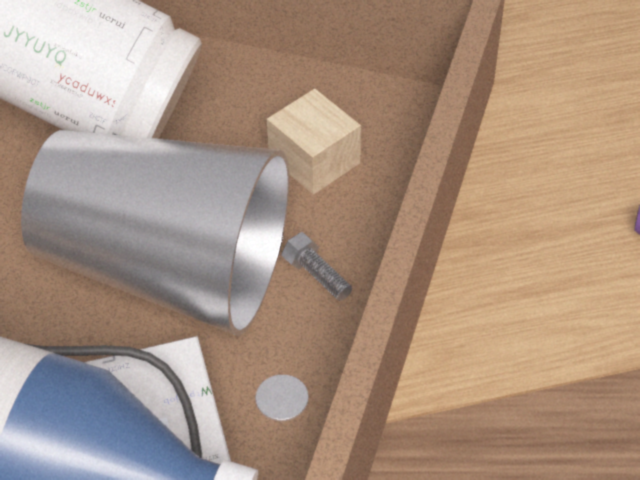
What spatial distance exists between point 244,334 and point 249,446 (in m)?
0.062

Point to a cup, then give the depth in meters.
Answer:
(162,219), 0.599 meters

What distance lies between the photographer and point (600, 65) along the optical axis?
2.528ft

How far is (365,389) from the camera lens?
1.798 ft

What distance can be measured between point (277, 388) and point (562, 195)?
0.191 metres

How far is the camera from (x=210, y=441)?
0.584 m

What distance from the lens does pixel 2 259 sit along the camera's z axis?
683 mm

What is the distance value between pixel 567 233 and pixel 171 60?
22.0 cm

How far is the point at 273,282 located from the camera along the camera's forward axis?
2.205ft

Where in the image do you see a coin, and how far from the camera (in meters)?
(282,398), 0.628 meters

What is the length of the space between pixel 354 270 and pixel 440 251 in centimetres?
4.6

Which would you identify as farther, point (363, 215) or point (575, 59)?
point (575, 59)

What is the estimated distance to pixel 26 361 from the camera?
19.93 inches

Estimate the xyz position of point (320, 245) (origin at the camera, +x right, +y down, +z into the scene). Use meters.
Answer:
(0.000, 0.003, 0.687)

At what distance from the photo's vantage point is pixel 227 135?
735 mm

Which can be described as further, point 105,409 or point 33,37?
point 33,37

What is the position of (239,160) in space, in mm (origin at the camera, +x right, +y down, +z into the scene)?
(-36, -36, 608)

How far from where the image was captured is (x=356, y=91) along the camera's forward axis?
2.477 ft

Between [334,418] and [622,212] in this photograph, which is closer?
[334,418]
